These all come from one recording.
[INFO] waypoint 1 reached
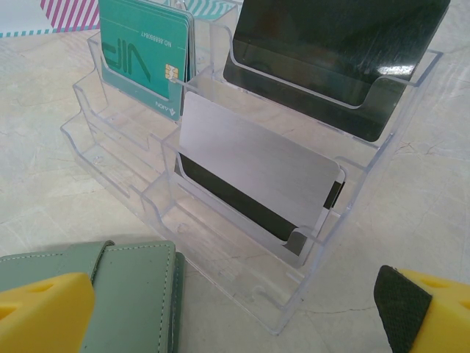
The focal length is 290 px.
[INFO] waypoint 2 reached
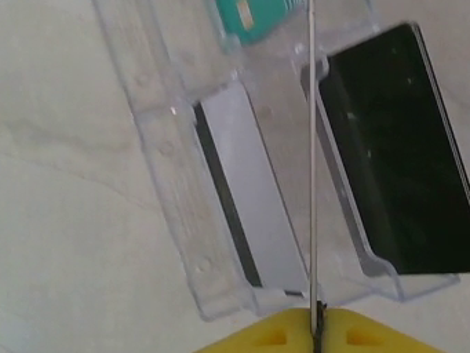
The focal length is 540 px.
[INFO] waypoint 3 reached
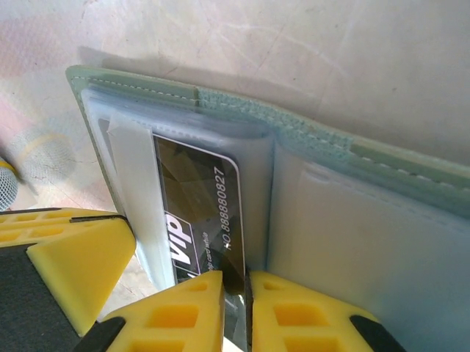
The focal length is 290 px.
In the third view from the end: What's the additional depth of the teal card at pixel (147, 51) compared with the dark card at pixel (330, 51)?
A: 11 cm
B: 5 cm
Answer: B
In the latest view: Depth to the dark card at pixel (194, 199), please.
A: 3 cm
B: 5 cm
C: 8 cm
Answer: C
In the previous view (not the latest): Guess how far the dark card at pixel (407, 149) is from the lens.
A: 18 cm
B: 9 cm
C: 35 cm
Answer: A
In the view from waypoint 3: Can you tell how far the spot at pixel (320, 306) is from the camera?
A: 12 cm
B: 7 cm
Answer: B
